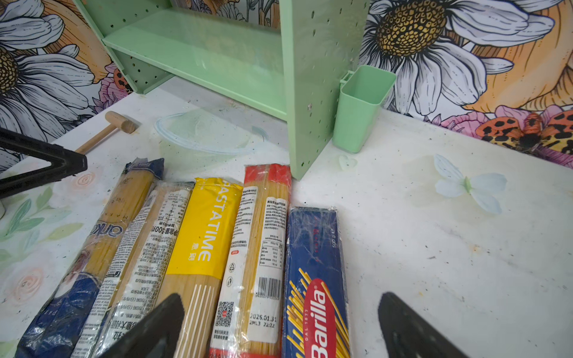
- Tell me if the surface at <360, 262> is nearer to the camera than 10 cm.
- No.
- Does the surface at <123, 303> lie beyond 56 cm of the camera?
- No.
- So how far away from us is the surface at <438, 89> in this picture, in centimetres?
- The camera is 38.0 cm from the surface at <438, 89>.
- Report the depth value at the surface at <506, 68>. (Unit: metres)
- Looks like 0.312 m.
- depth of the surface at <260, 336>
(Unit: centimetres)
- The surface at <260, 336> sits about 20.8 cm away.
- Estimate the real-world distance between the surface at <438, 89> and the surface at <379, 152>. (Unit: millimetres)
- They're about 164 mm apart.
